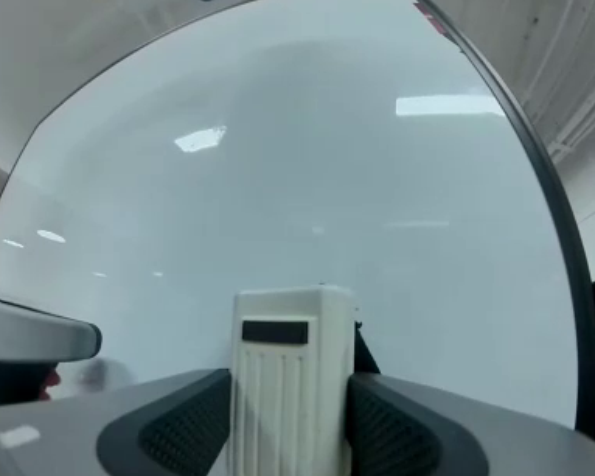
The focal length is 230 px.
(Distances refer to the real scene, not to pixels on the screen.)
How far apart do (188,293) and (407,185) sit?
196mm

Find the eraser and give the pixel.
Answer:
(292, 408)

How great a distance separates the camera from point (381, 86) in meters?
0.213

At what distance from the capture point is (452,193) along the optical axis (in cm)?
16.5

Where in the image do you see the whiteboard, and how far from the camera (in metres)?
(334, 173), 0.187 metres

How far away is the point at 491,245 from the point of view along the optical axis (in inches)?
5.87

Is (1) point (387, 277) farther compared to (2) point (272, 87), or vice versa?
(2) point (272, 87)

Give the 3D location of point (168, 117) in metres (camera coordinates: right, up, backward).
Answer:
(-0.161, 0.155, -0.261)

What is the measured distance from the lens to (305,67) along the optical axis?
241 millimetres

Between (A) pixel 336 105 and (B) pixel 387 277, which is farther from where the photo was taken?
(A) pixel 336 105

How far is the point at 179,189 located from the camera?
215 millimetres

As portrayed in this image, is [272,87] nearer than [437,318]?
No

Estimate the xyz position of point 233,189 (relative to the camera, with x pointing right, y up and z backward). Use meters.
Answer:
(-0.056, 0.043, -0.201)

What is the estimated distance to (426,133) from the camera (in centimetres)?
18.8

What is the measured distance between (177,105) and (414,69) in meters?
0.284

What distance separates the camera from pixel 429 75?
0.698 ft

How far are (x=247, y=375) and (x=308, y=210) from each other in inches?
4.84

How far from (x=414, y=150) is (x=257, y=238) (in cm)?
14.9

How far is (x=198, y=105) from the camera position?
25.4 centimetres
